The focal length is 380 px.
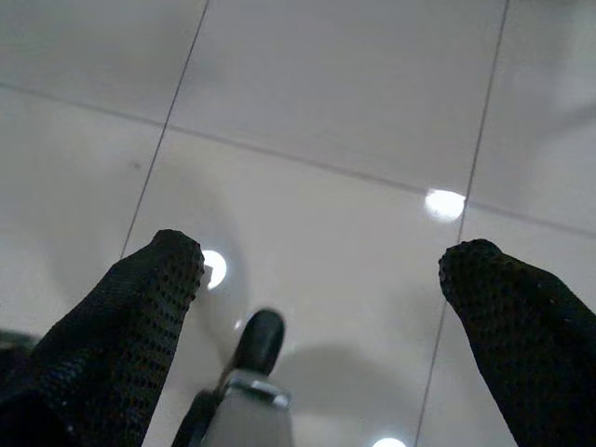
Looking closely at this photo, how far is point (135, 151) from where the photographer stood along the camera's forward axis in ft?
2.16

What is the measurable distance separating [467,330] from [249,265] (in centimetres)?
55.1

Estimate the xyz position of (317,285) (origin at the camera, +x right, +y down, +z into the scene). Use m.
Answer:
(0.034, 0.109, 0.621)

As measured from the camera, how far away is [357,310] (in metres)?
0.61

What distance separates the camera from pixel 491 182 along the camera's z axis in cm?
65.4

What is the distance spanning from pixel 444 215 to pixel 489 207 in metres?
0.08

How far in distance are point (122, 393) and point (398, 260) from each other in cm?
60.0

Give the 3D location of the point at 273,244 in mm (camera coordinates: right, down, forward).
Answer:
(-40, 41, 630)

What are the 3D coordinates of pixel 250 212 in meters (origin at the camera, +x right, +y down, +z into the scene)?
(-0.080, -0.012, 0.636)

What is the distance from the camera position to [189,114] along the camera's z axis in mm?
665

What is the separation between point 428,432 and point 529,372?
637 mm

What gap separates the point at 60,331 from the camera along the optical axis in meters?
0.06

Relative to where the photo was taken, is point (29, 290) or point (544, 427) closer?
point (544, 427)

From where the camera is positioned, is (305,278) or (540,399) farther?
(305,278)

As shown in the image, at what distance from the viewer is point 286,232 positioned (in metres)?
0.63

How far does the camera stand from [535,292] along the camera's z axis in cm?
7.1

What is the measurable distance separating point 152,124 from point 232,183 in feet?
0.61

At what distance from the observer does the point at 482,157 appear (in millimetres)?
660

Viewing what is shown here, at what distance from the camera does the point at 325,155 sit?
652mm

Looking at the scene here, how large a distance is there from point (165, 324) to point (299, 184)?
572 mm

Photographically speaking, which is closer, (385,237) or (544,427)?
(544,427)
